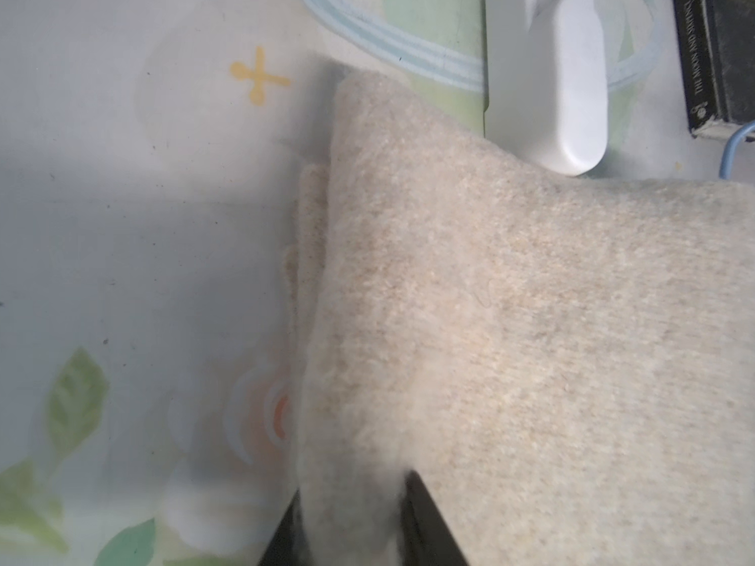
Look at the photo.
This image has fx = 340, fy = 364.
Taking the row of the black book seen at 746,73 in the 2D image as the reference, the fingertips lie below it.
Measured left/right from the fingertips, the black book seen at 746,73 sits 28.5cm right.
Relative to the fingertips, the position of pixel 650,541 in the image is lower.
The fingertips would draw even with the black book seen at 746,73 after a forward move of 22.7cm.
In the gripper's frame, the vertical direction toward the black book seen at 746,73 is up.
